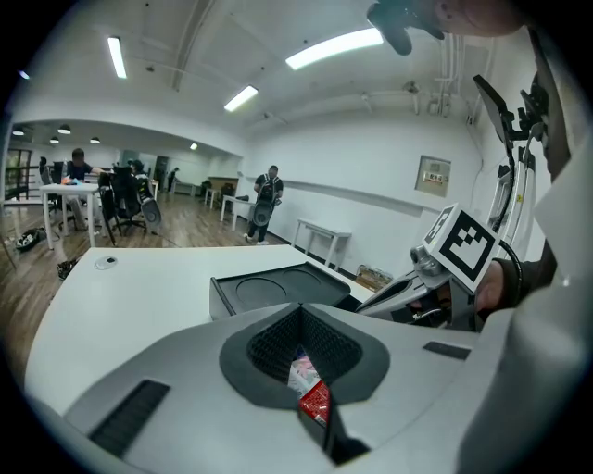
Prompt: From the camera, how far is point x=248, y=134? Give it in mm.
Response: 3797 mm.

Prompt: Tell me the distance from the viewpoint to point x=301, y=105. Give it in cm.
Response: 239.1 cm.

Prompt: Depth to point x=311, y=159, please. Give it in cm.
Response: 271.0 cm.

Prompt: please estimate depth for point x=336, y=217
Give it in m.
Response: 2.475 m.

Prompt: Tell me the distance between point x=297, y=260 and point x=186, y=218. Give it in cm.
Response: 359.4 cm.

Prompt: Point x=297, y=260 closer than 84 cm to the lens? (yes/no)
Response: Yes.

